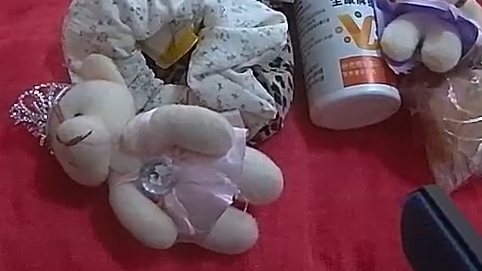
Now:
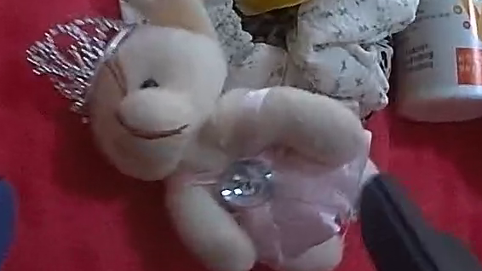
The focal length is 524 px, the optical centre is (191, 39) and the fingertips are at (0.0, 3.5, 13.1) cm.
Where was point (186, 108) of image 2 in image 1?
[98, 126]
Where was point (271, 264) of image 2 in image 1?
[197, 241]
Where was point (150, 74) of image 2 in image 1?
[77, 109]
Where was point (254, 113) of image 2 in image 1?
[146, 125]
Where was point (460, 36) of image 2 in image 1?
[342, 49]
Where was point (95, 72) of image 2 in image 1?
[48, 115]
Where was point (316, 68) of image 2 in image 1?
[199, 91]
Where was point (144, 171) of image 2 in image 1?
[89, 178]
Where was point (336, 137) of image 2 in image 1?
[205, 132]
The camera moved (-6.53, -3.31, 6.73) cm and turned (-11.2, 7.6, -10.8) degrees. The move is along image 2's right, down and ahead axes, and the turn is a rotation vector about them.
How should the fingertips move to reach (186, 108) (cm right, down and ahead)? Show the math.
Same point in image 1: (98, 126)
Lens distortion: small
Without the rotation = (98, 126) rotated by (11.2, -7.6, 10.8) degrees = (20, -2)
Shift in x = 20 - 186 = -166 px
Pixels from centre = 20 - 191 = -171 px
Depth = (focal length * move right - pixels from centre * move ahead) / shift = (524 * (-6.53) - (-171) * 6.73) / (-166) = (-3421.72 - (-1150.83)) / (-166) = -2270.89 / (-166) = 13.7 cm
Right of the camera = (x - centre x) * depth / focal length = (186 - 191) * 13.7 / 524 = -0.1 cm
Down from the camera = (y - centre y) * depth / focal length = (108 - 39) * 13.7 / 524 = 1.8 cm
Offset = (right, down, depth) - fingertips = (-0.1, 1.8, 13.7) - (0.0, 3.5, 13.1) = (-0.1, -1.7, 0.6) cm
Is that point where the fingertips would close? maybe
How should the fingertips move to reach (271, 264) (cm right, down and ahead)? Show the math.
Same point in image 1: (197, 241)
Lens distortion: large, but it mostly cancels out here
Without the rotation = (197, 241) rotated by (11.2, -7.6, 10.8) degrees = (102, 124)
Shift in x = 102 - 271 = -169 px
Pixels from centre = 102 - 191 = -89 px
Depth = (focal length * move right - pixels from centre * move ahead) / shift = (524 * (-6.53) - (-89) * 6.73) / (-169) = (-3421.72 - (-598.97)) / (-169) = -2822.75 / (-169) = 16.7 cm
Right of the camera ~ 2.7 cm
Down from the camera ~ 7.7 cm
Offset = (right, down, depth) - fingertips = (2.7, 7.7, 16.7) - (0.0, 3.5, 13.1) = (2.7, 4.2, 3.6) cm
Is that point where the fingertips would close? no
